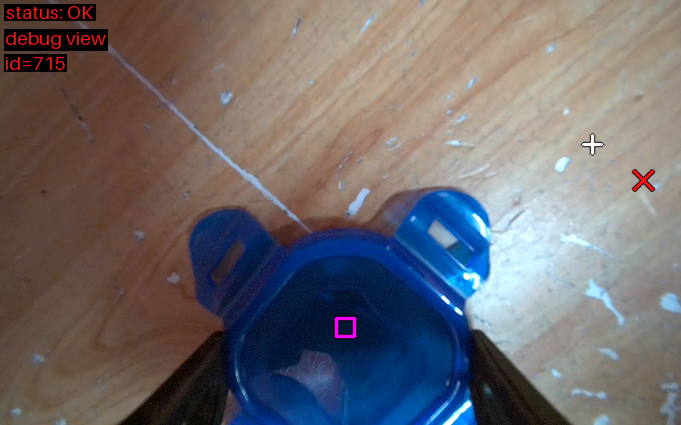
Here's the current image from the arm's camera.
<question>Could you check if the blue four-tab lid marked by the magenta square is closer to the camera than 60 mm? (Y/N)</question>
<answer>N</answer>
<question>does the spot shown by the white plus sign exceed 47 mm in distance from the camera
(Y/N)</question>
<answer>Y</answer>
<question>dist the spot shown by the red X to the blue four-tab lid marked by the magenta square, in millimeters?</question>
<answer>~107 mm</answer>
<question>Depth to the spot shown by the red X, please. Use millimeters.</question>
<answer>~79 mm</answer>
